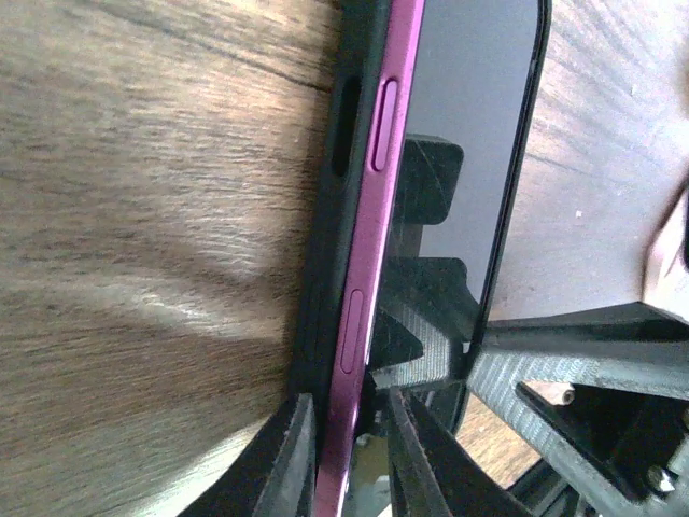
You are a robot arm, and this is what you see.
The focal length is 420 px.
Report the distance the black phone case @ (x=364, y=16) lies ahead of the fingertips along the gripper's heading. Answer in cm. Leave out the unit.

2.5

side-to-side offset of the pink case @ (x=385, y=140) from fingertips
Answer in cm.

right 0.7

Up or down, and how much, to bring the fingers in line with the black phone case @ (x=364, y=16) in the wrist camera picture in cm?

up 8.1

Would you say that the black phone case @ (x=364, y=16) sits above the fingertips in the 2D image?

yes

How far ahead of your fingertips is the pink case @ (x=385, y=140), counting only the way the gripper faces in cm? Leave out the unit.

1.4

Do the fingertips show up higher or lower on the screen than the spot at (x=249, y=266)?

lower

